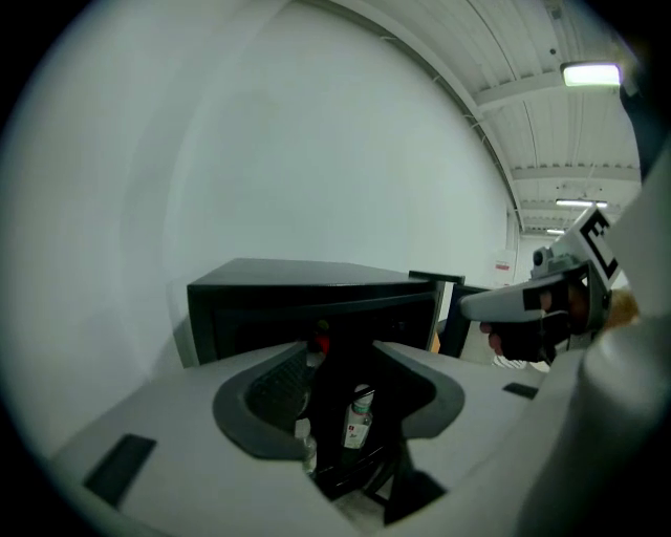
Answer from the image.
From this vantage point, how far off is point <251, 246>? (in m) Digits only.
0.411
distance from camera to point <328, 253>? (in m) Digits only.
0.536
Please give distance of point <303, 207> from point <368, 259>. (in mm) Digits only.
314
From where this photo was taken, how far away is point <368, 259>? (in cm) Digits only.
62.0
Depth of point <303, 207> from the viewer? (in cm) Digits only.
47.2
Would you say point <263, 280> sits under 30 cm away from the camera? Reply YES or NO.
YES
